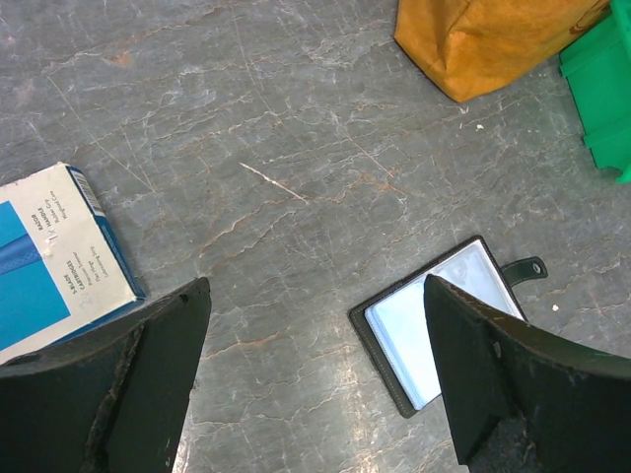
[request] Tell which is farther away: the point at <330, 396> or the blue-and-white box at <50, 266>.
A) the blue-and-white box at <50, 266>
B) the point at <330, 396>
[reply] B
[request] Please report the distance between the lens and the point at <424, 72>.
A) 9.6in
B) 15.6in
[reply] B
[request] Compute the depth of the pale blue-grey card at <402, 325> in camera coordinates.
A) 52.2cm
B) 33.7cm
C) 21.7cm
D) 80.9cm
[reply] B
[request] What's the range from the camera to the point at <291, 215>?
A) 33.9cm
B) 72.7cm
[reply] A
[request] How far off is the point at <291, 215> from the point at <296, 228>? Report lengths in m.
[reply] 0.012m
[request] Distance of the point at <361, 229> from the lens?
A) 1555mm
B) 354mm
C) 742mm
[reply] B
